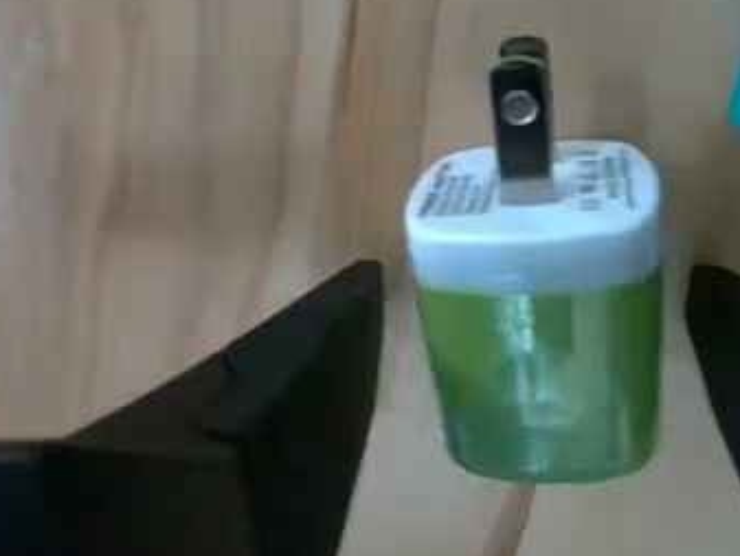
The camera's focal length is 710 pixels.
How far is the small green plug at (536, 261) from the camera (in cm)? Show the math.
True span ≈ 2.7 cm
Edges: (413, 276), (663, 246)
Span in pixels = √((663 − 413)² + (276 − 246)²) = 252 px
Distance from the camera = focal length × true span ÷ span in pixels = 710 × 2.7 ÷ 252 = 7.6 cm
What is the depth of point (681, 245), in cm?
10.4
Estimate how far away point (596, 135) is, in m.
0.099
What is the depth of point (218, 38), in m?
0.098
